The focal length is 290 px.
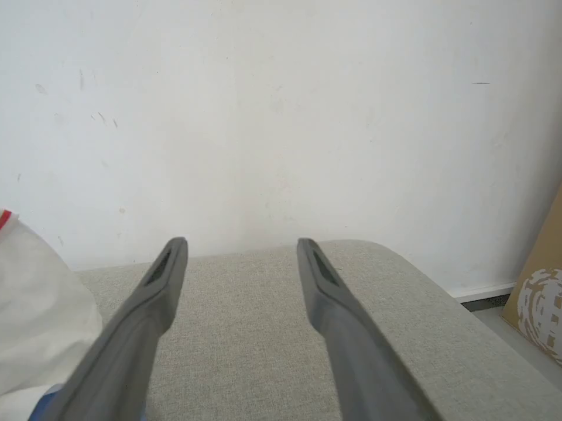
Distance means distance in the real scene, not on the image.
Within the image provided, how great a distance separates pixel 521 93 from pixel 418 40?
0.857ft

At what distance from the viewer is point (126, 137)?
44.0cm

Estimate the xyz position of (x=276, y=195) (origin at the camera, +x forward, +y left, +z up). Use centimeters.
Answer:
(55.3, 1.0, 2.8)

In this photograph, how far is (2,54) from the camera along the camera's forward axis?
0.35 metres

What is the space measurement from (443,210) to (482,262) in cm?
21.8

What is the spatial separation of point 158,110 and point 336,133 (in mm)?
307

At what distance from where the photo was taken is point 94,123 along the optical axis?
41.9 cm

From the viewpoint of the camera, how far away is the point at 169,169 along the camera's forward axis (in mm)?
480

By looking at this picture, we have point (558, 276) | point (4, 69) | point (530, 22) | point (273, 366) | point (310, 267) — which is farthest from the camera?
point (558, 276)

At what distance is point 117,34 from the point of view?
1.250 ft

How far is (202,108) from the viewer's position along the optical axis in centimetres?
45.4

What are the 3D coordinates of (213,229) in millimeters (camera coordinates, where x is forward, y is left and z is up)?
(547, 131, -38)

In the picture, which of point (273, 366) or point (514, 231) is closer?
point (273, 366)

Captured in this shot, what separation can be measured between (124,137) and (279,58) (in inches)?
10.95

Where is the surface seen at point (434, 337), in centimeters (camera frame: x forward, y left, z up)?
(30.7, -15.2, -12.8)

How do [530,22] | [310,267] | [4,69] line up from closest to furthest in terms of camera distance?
[310,267]
[4,69]
[530,22]

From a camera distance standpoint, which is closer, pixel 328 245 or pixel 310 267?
pixel 310 267

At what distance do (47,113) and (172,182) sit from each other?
0.21 metres

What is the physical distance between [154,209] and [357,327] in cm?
49.5

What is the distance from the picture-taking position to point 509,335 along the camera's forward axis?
2.381 feet

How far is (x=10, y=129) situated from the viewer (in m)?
0.39

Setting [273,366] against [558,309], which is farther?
[558,309]

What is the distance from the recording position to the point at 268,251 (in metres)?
0.47
